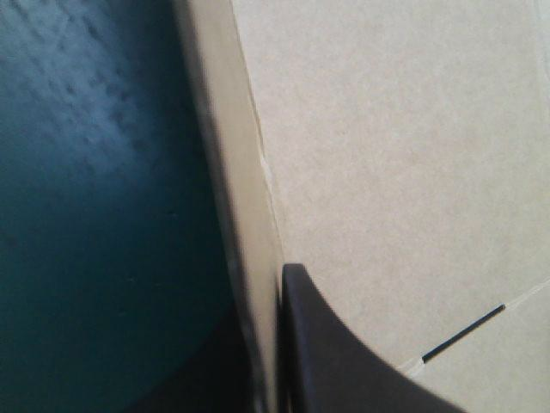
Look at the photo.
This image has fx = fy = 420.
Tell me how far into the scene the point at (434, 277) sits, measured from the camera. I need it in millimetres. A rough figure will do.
About 212 millimeters.
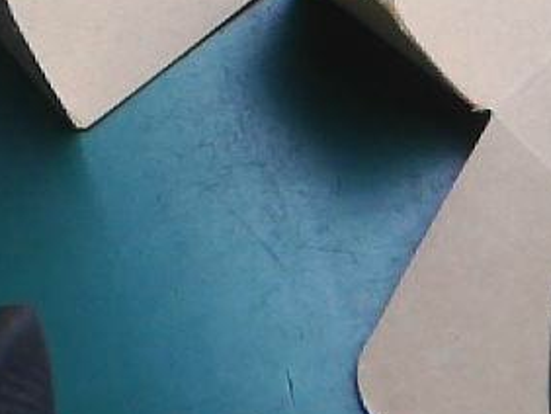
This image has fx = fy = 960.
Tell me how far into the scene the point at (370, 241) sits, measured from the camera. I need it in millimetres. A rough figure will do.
About 334 millimeters.
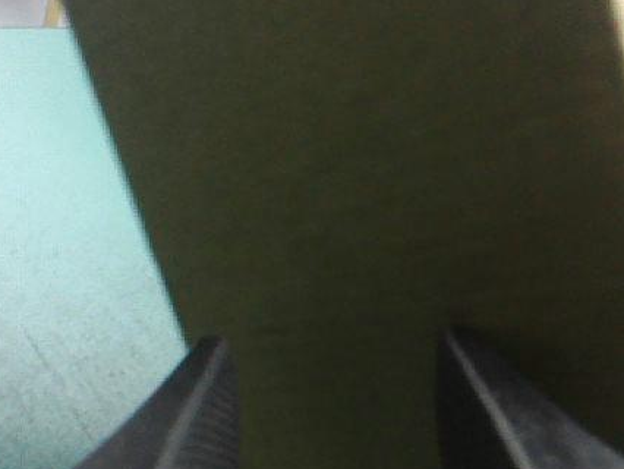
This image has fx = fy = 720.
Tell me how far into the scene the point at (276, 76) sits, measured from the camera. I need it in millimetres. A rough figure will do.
About 121 millimeters.
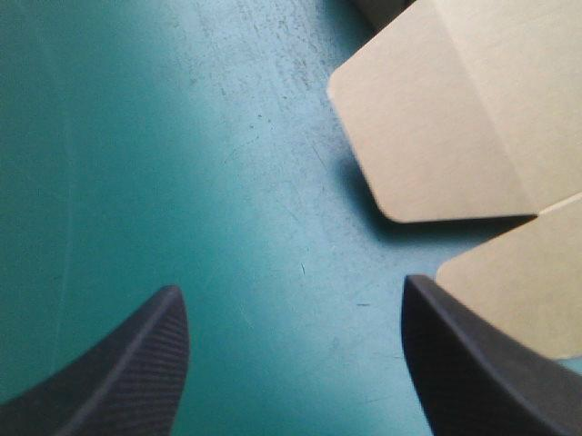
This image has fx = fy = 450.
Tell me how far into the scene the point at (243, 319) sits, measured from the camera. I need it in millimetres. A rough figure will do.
About 330 millimeters.
